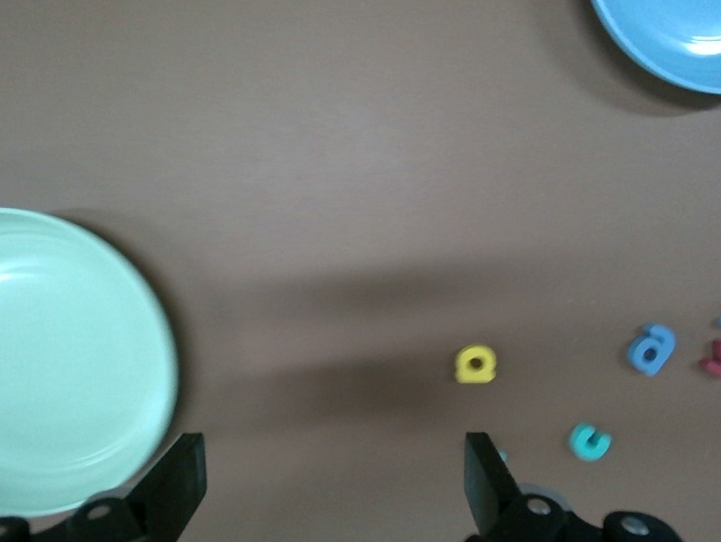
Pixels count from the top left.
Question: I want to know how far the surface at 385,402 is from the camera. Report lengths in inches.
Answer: Approximately 12.2 in.

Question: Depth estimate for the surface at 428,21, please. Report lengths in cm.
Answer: Roughly 28.2 cm from the viewpoint.

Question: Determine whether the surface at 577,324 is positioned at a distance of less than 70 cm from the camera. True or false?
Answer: true

